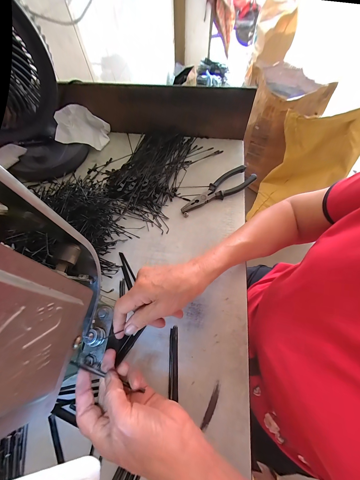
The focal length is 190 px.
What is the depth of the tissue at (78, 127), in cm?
46.2
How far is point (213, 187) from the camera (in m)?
0.395
